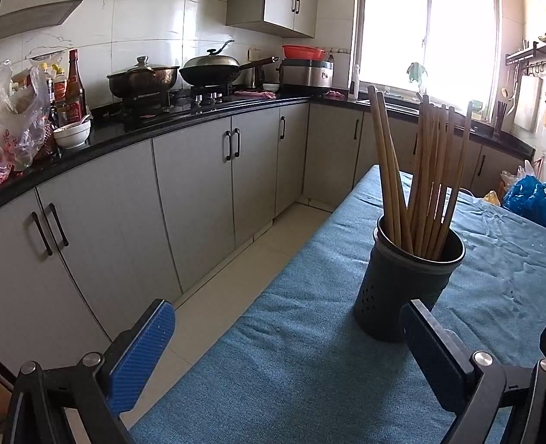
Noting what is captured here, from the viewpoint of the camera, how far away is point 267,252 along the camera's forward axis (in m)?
1.44

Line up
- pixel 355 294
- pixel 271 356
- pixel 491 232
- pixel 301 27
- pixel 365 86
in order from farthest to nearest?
pixel 365 86 > pixel 301 27 > pixel 491 232 > pixel 355 294 > pixel 271 356

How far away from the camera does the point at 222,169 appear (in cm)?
107.0

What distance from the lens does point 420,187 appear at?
0.21 meters

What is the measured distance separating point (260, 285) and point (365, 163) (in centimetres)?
95.4

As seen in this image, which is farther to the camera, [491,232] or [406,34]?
[406,34]

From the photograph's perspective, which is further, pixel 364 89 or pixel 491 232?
pixel 364 89

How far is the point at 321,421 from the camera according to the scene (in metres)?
0.15

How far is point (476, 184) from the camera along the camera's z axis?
118.2cm

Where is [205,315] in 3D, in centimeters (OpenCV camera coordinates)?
(-29.0, 39.6, 106.1)

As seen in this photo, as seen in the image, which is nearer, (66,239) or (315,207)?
(66,239)

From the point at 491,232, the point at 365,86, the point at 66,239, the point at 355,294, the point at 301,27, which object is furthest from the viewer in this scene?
the point at 365,86

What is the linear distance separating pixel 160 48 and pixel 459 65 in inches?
77.63

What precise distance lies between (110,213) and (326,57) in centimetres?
192.4

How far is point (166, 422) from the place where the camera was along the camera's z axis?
5.60 inches

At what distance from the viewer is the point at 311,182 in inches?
71.08

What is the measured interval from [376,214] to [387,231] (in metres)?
0.22

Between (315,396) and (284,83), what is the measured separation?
1.73m

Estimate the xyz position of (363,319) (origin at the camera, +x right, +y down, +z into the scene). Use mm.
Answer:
(82, 89, 222)

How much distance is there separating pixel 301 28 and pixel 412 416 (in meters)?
2.12

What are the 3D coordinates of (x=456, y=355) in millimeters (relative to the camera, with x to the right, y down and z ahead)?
(57, 42, 61)

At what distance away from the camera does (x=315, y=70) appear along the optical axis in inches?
55.54

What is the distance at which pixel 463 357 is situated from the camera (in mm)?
59
